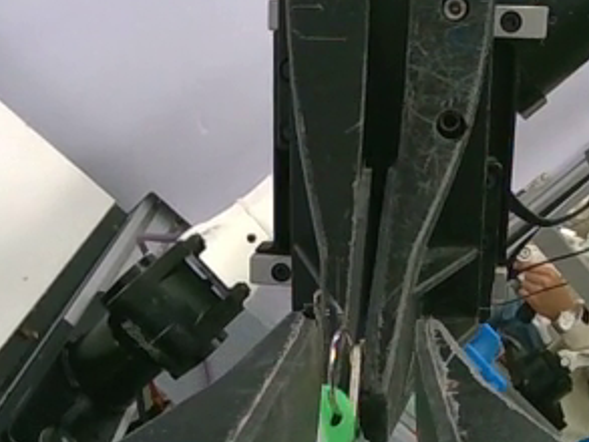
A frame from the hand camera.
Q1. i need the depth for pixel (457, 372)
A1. 10.8cm

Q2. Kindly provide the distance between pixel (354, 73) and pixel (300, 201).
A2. 4.1cm

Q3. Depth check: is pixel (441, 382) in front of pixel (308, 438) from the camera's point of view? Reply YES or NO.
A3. YES

